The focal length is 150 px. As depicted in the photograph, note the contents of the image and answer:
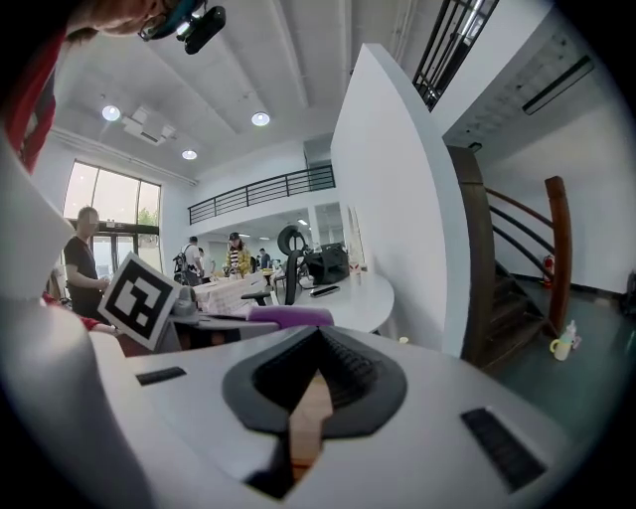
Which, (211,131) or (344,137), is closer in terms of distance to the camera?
(344,137)

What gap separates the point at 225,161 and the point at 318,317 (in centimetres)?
667.6

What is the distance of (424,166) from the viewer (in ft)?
1.26

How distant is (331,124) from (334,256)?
5231 mm

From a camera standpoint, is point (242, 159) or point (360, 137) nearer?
point (360, 137)

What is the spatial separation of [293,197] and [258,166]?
6.044 feet

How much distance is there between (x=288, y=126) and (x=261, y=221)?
3.46m

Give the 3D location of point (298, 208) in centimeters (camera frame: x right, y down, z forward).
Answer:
(-61.3, -132.8, 440.1)

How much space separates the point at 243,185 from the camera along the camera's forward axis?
4.66 meters

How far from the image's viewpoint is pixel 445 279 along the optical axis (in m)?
0.37

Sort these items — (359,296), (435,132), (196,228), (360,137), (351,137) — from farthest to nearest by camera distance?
(196,228)
(351,137)
(360,137)
(359,296)
(435,132)

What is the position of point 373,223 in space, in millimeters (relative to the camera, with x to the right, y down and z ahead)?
(426, -230, 1133)

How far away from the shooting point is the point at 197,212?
16.186ft

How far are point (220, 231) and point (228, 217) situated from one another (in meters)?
0.78

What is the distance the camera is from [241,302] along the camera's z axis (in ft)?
5.39

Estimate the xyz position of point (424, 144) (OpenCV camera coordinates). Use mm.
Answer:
(340, -346, 361)

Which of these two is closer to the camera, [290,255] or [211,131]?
[290,255]

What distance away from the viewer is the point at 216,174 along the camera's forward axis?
15.710 feet

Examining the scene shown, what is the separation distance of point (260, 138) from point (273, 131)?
52.3cm

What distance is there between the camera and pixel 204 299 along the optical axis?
1.26 meters

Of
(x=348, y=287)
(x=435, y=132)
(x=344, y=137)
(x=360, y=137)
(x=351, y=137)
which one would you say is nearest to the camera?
(x=435, y=132)

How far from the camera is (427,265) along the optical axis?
0.47m

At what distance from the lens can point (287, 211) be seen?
4459mm
